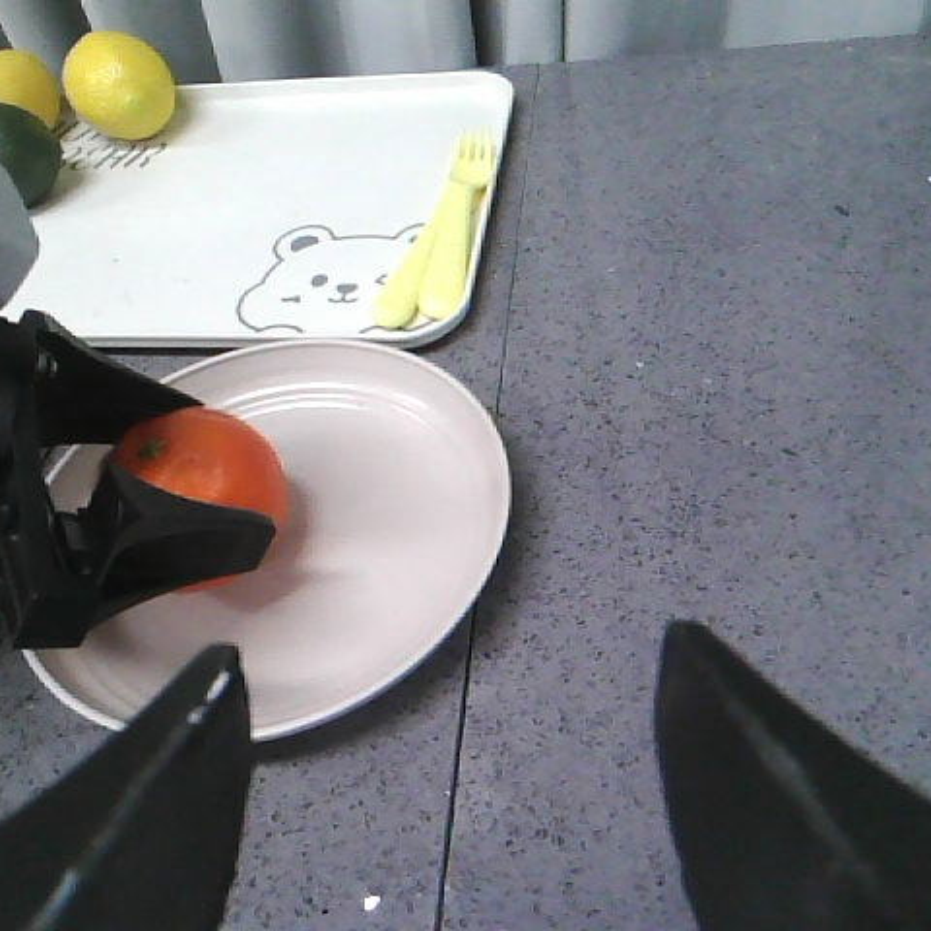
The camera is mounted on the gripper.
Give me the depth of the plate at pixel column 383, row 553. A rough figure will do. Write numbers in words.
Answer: Thirty-eight centimetres
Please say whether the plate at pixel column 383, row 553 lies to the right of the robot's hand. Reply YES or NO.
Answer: NO
